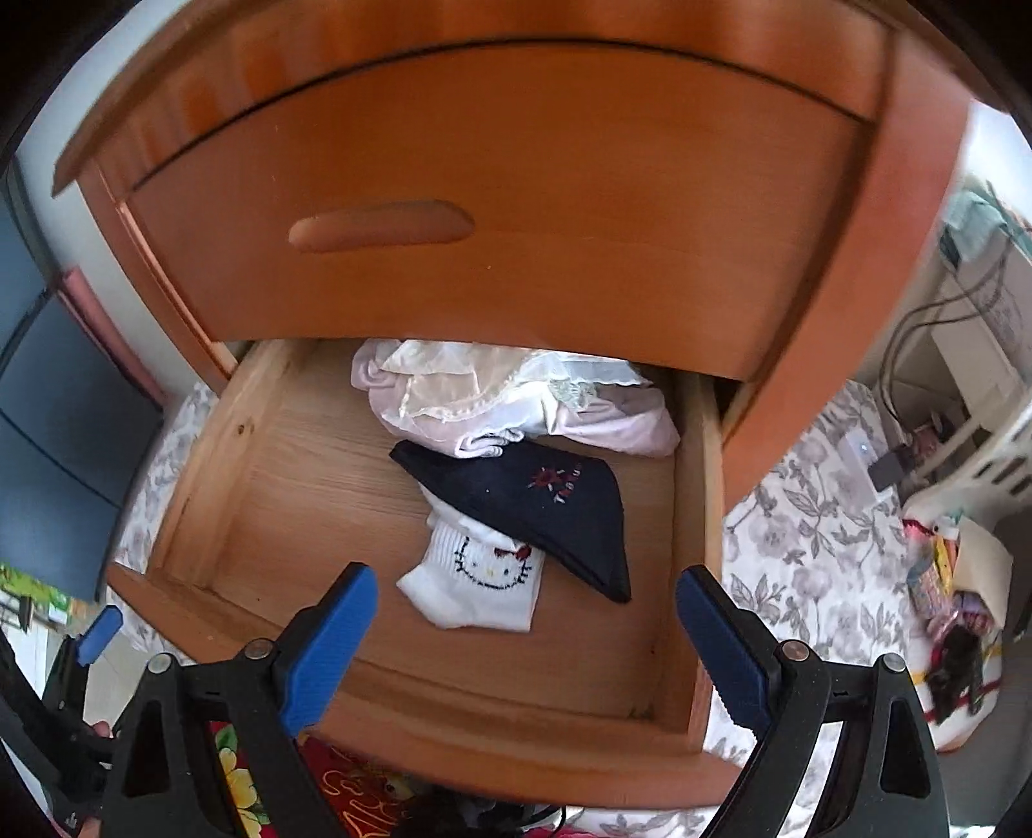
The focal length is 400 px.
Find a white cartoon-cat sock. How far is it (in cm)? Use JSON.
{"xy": [478, 581], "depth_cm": 22.5}
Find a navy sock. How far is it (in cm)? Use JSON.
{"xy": [549, 510], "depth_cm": 20.5}
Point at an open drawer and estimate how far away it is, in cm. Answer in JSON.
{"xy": [213, 490], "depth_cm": 24.3}
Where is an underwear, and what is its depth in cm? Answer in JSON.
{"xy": [516, 405], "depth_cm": 20.8}
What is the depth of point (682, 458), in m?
0.251
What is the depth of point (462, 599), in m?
0.223
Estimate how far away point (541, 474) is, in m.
0.223
